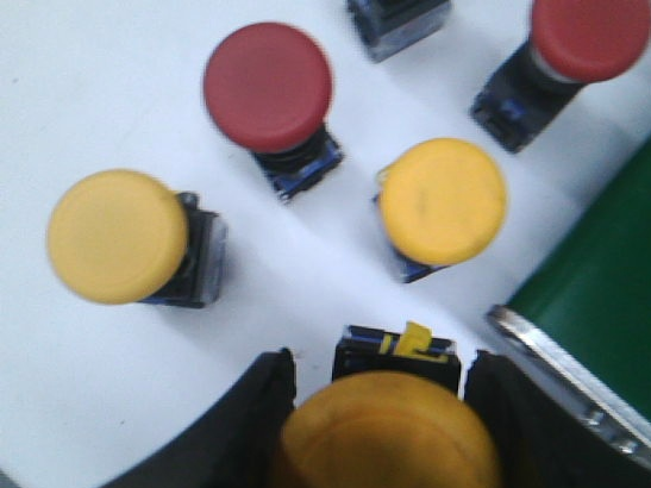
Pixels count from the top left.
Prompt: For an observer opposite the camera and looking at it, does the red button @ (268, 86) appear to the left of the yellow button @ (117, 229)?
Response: yes

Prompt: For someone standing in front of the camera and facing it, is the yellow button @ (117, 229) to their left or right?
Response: right

